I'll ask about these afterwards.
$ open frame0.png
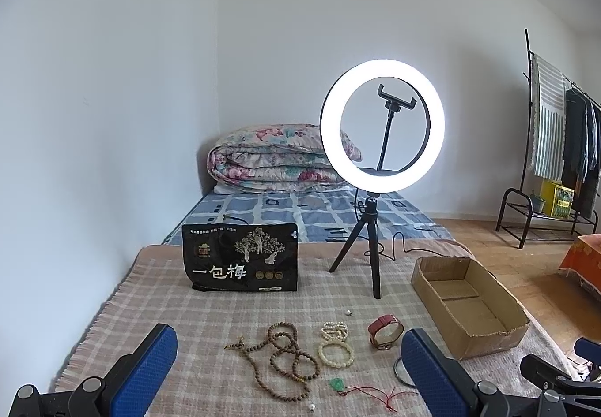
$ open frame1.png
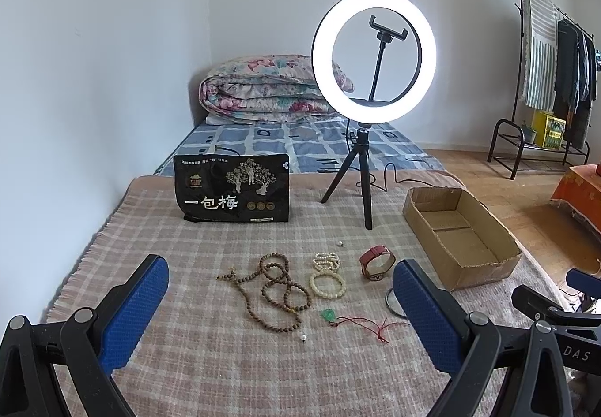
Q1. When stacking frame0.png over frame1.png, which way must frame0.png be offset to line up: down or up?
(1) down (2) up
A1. (2)

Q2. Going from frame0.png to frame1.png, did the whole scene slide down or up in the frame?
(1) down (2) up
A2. (2)

